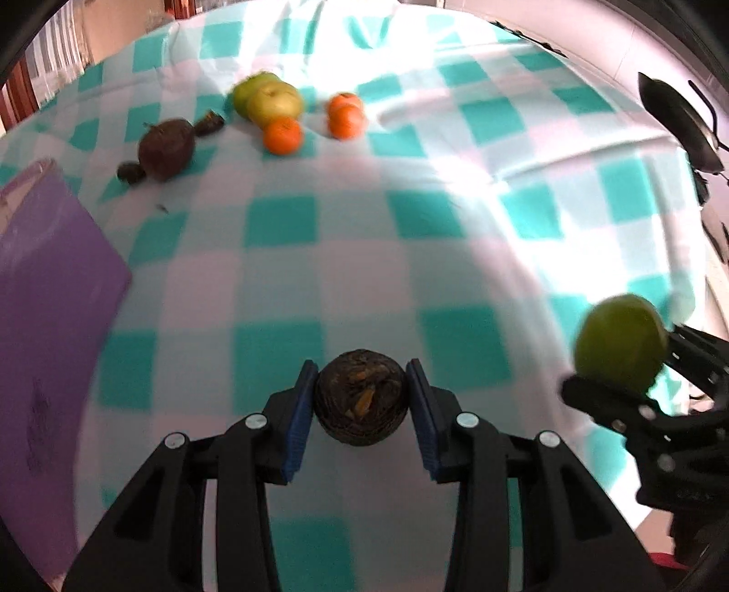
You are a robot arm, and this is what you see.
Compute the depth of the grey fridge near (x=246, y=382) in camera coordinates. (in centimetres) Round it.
Not in frame.
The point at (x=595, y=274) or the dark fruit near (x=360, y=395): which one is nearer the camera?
dark fruit near (x=360, y=395)
